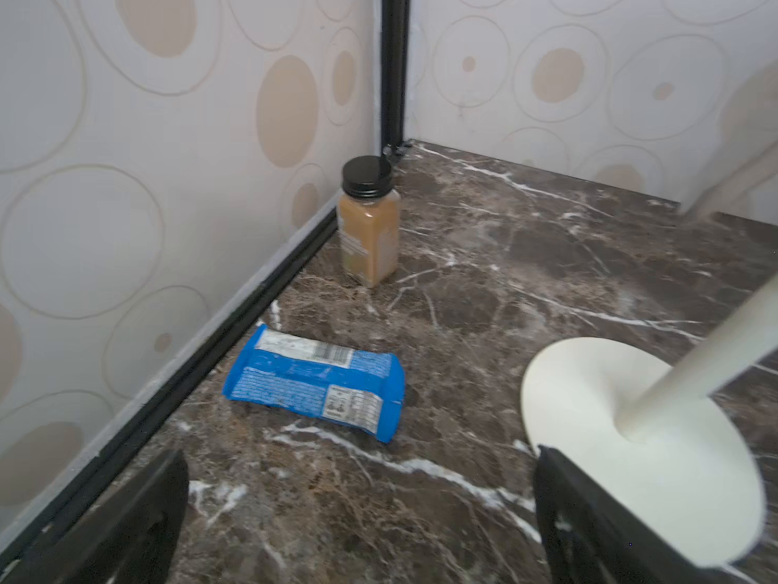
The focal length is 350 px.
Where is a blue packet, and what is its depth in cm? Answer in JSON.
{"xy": [318, 385], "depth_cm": 25.8}
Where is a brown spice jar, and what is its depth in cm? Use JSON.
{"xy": [370, 223], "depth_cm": 28.4}
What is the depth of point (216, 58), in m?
0.282
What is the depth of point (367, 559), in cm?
20.0
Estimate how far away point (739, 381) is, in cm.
26.2
